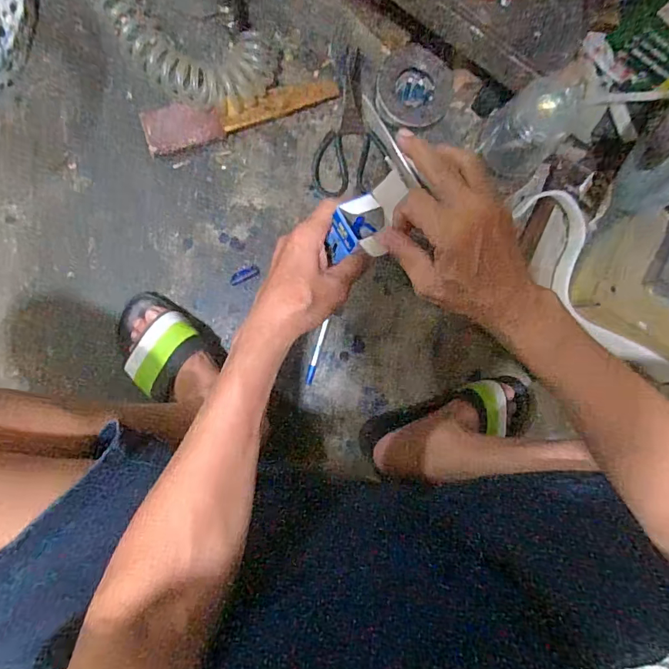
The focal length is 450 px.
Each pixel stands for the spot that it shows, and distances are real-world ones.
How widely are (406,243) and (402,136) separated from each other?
0.265 ft

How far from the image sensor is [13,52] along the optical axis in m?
0.585

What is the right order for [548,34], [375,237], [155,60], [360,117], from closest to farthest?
[375,237], [548,34], [155,60], [360,117]

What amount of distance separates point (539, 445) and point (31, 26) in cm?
81.5

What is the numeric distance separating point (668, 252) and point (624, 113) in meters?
0.222

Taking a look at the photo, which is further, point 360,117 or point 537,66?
point 360,117

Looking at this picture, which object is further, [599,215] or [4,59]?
[599,215]

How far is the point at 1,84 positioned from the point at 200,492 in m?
0.620

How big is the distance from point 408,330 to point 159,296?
351mm

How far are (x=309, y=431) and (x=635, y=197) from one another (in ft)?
1.600

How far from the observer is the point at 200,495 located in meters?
0.300

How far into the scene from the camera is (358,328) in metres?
0.652

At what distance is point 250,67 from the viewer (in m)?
0.592

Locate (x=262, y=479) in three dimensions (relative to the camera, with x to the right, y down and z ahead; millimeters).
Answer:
(-86, 174, 544)

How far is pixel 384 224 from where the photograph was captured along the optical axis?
1.261 ft

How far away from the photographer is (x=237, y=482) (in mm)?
322

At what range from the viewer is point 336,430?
0.644 m

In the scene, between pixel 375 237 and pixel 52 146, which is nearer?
pixel 375 237

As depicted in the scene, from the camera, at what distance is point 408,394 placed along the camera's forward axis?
0.661 m

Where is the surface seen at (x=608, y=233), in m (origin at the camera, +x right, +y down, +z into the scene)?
(0.386, -0.142, 0.640)

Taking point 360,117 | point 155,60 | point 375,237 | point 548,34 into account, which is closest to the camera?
point 375,237

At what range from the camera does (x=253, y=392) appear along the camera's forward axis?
333 millimetres

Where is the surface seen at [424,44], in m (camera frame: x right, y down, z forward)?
(0.125, -0.405, 0.636)
